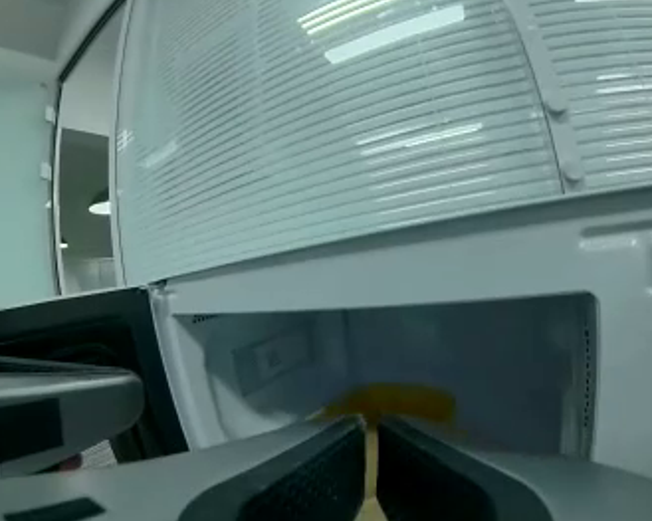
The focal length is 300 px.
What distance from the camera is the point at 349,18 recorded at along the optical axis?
0.471 metres

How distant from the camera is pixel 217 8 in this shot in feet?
2.191

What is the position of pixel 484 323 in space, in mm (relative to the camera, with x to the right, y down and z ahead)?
(197, 80, 334)

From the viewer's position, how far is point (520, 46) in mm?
329

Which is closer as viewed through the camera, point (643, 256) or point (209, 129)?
point (643, 256)

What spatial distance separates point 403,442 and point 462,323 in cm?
30.9

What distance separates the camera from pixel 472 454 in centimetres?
6.6

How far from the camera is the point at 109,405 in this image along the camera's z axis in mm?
122

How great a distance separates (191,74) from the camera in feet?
2.329

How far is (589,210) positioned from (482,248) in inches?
1.47

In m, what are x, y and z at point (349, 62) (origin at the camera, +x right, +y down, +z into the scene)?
(0.034, -0.353, 0.476)

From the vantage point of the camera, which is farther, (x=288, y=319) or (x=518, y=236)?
(x=288, y=319)

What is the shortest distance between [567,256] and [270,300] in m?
0.137

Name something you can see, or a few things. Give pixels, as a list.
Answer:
- container (397,405)

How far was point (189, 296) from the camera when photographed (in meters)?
0.215

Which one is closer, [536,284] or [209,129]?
[536,284]

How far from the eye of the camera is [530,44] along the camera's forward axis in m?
0.317

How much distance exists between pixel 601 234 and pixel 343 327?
391mm
